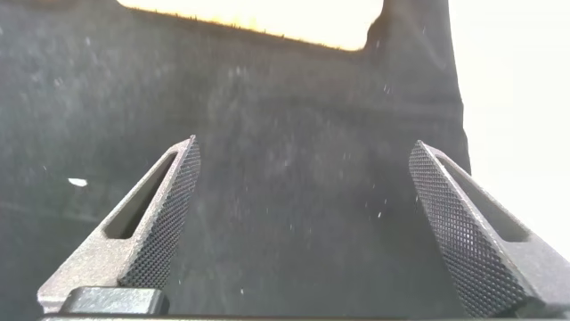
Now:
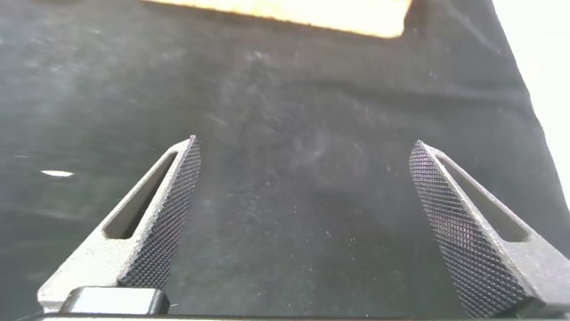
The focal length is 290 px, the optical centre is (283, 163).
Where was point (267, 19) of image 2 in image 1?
[245, 30]
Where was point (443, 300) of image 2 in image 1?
[370, 277]
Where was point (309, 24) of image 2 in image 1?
[282, 36]
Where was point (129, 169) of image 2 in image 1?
[135, 179]
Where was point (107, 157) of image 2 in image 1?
[115, 169]
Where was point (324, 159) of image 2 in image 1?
[292, 169]
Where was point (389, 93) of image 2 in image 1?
[349, 108]
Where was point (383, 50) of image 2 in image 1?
[347, 65]
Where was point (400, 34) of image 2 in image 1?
[362, 47]
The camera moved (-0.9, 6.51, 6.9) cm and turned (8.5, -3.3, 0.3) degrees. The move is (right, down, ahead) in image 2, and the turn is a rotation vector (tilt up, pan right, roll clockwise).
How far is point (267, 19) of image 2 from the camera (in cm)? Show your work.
Match in image 1: (245, 30)
Lens distortion: small
Corrected for the turn = (245, 30) rotated by (-8.5, 3.3, -0.3) degrees = (263, 80)
Disparity in y = 80 − 19 = 61 px
Pixels from centre = 80 − 163 = -83 px
Depth = (focal length × move down − pixels from centre × move ahead) ÷ disparity = (290 × 6.51 − (-83) × 6.9) ÷ 61 = (1887.9 − (-572.7)) ÷ 61 = 2460.6 ÷ 61 = 40.3 cm
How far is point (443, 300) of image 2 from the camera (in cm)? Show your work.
Match in image 1: (370, 277)
Lens distortion: small
Corrected for the turn = (370, 277) rotated by (-8.5, 3.3, -0.3) degrees = (397, 333)
Disparity in x = 397 − 443 = -46 px
Pixels from centre = 397 − 283 = 114 px
Depth = (focal length × move right − pixels from centre × move ahead) ÷ disparity = (290 × (-0.9) − 114 × 6.9) ÷ (-46) = (-261 − 786.6) ÷ (-46) = -1047.6 ÷ (-46) = 22.8 cm
